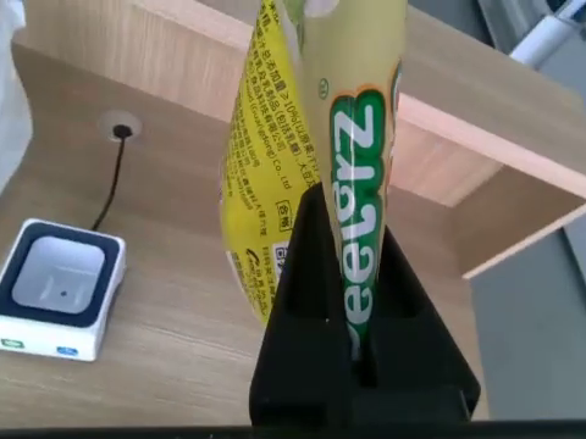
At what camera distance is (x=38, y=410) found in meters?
0.371

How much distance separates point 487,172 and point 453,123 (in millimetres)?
313

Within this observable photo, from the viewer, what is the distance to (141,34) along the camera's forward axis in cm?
52.4

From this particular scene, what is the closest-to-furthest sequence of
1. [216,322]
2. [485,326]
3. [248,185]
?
[248,185] < [216,322] < [485,326]

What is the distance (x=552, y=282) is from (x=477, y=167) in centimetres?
150.3

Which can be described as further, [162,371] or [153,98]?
[153,98]

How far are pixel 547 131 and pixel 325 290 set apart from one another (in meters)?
0.474

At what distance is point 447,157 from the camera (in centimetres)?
63.7

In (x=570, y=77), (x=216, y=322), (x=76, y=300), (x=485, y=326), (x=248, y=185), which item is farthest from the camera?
(x=570, y=77)

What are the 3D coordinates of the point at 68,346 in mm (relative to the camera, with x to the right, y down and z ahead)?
(-207, 118, 372)

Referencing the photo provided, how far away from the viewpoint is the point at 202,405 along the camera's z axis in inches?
16.67

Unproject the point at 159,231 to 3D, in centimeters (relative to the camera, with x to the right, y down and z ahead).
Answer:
(-16.5, 1.4, 50.0)

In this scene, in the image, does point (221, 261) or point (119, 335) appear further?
point (221, 261)

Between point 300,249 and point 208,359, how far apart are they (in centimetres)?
39.8

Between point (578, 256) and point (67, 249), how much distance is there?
2.294 m

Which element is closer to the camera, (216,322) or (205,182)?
(216,322)

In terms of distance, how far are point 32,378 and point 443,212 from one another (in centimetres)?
64.0

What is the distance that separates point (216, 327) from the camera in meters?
0.469

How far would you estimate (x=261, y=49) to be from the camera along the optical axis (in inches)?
4.24

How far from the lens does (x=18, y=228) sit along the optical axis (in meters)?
0.441

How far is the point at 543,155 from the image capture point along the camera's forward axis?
1.352ft

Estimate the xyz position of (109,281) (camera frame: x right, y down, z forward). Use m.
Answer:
(-0.177, 0.059, 0.389)

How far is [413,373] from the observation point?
0.068 metres
